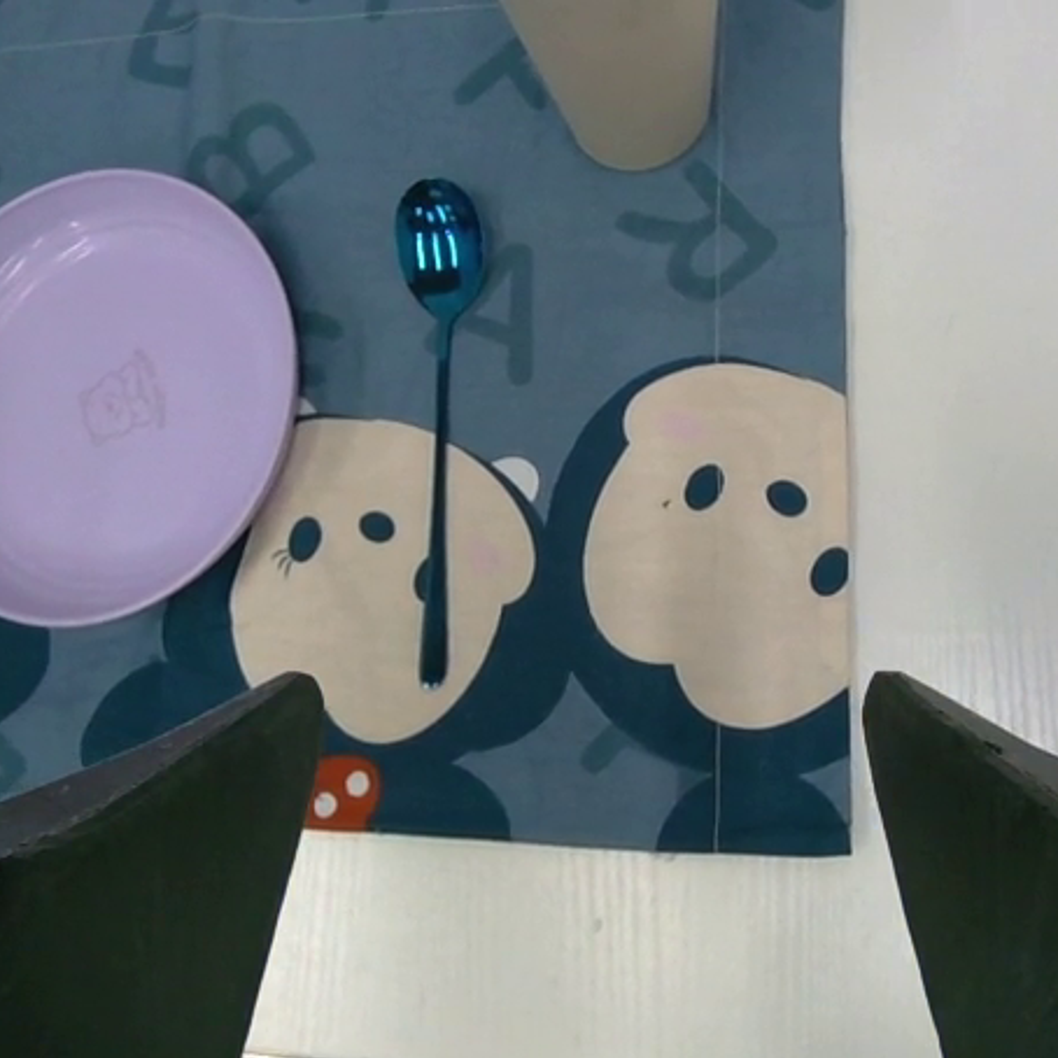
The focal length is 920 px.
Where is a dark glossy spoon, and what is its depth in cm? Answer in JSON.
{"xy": [439, 231], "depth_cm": 36.7}
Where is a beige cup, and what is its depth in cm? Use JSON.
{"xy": [625, 68], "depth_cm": 31.2}
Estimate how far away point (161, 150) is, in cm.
42.5
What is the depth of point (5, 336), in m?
0.417
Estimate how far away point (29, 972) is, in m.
0.075
